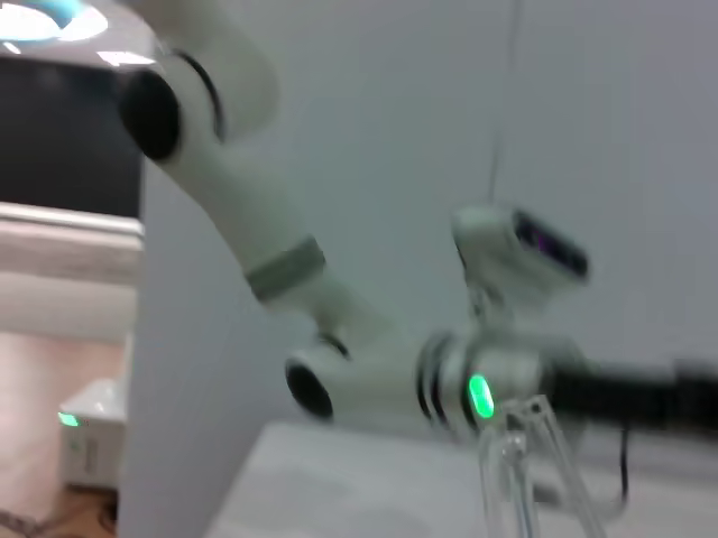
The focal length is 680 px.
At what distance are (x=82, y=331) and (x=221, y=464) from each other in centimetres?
324.1

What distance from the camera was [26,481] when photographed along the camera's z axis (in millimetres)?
2115

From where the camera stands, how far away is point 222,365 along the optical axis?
30.11 inches

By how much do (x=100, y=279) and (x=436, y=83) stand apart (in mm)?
4671

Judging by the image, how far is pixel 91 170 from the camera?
5.09 meters

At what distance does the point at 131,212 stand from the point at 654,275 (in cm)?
489.3

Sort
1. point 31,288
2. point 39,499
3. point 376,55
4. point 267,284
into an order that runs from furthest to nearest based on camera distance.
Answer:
point 31,288
point 39,499
point 376,55
point 267,284

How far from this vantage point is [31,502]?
199.3cm

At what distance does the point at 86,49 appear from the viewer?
16.035ft

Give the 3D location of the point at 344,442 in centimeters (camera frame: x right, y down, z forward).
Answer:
(-2.3, 17.8, 70.9)

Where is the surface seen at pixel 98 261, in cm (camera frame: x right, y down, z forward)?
(-203.9, -7.8, 519.0)

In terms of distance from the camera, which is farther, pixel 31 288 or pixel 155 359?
pixel 31 288

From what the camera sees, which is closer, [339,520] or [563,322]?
[339,520]

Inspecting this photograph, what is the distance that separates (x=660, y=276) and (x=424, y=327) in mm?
259

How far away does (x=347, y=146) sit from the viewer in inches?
28.34

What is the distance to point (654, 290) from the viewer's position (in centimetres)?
74.0

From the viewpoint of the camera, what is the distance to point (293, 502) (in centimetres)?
56.6

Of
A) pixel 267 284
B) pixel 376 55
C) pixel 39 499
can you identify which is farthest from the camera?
pixel 39 499

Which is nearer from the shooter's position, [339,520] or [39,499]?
[339,520]

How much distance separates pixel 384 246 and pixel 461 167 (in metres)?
0.12

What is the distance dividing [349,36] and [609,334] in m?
0.42

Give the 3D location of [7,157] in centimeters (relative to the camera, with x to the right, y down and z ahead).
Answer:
(-268.8, -85.7, 512.8)

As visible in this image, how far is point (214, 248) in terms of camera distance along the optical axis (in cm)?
74.3
